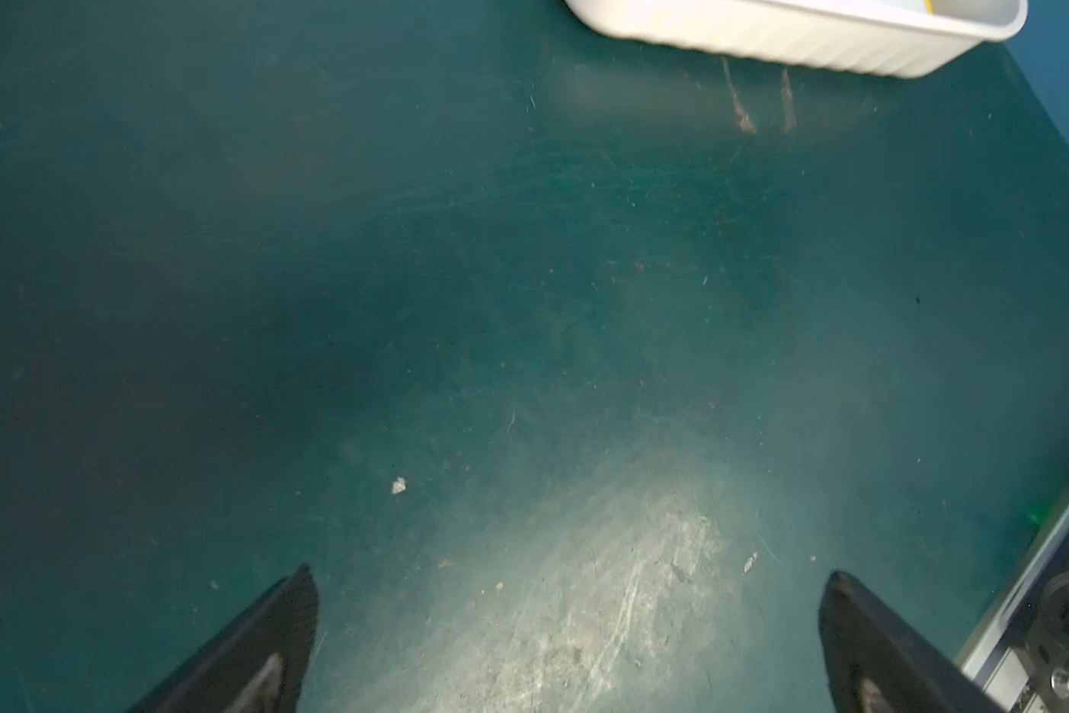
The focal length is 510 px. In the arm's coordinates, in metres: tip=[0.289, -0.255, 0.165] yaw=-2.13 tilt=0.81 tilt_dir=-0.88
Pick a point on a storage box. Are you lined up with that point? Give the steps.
Storage box: at (750, 21)
Where the gripper would land, going straight down: (458, 501)
Offset right in the image ≈ 0.155 m
Offset up in the image ≈ 0.254 m
Image right, in the arm's axes = (cos(yaw), sin(yaw)) = (cos(-2.13), sin(-2.13)) = (-0.531, -0.848)
Image up, in the arm's axes = (-sin(yaw), cos(yaw)) = (0.848, -0.531)
Move = offset right × image right + offset up × image up = 0.155 × (-0.531, -0.848) + 0.254 × (0.848, -0.531) = (0.133, -0.266) m
New position = tip + move = (0.289, -0.255) + (0.133, -0.266) = (0.422, -0.521) m
Distance to move = √(0.133² + (-0.266)²) = 0.297 m
Lined up (within 0.02 m)? 0.297 ≥ 0.02, so no
